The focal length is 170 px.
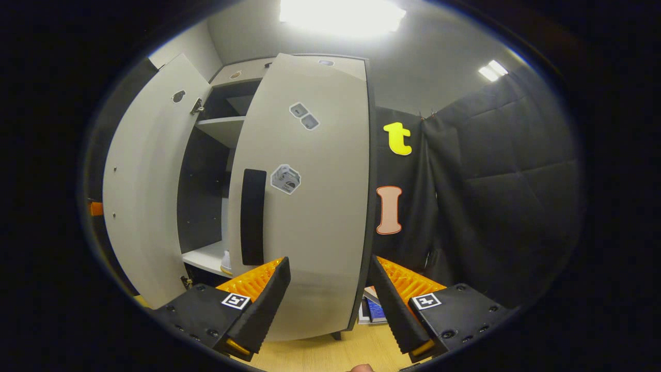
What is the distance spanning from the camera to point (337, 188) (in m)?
0.294

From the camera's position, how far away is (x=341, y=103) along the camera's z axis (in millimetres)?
310

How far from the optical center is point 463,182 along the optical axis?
0.660 metres

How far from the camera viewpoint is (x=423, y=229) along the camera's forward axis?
35.44 inches

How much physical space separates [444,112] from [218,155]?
4.135 feet

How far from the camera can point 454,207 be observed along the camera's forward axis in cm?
72.6

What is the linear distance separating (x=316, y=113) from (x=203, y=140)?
0.397m

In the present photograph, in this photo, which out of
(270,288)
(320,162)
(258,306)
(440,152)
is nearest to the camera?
(258,306)

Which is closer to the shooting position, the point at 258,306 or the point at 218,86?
the point at 258,306

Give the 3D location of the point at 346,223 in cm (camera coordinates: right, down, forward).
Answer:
(2.6, 7.1, 29.5)

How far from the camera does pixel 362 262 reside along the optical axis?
302 mm

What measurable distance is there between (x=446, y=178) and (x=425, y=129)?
46.0 cm

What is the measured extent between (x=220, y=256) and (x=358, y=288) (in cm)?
41.4

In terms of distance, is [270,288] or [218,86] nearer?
[270,288]

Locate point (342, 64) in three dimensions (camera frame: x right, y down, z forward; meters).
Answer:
(0.027, -0.403, 0.339)

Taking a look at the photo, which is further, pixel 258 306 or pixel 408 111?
pixel 408 111

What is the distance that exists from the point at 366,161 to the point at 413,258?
2.989ft

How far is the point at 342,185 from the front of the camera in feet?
0.974

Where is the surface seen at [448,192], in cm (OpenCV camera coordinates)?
(66.8, 2.0, 78.1)

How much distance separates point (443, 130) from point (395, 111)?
390 millimetres

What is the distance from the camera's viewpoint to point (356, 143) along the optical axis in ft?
1.036

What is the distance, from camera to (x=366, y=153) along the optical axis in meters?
0.324

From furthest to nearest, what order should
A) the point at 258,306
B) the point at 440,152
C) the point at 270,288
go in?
the point at 440,152 > the point at 270,288 > the point at 258,306
